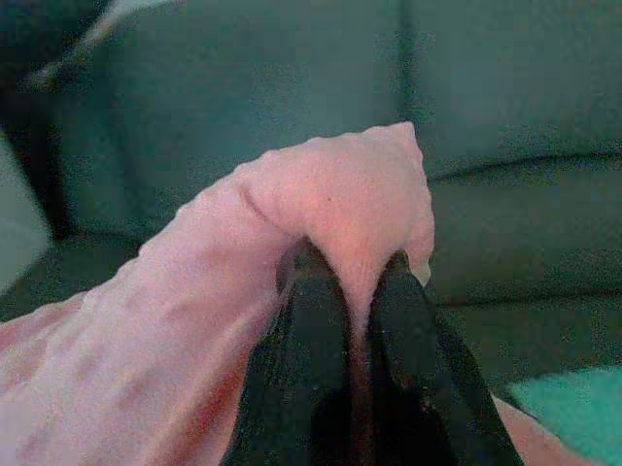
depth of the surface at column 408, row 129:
0.151m.
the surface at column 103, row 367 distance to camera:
0.091m.
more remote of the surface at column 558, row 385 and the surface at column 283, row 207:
The surface at column 558, row 385.
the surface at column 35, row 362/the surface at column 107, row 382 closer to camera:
The surface at column 107, row 382.
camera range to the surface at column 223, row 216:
0.113m.
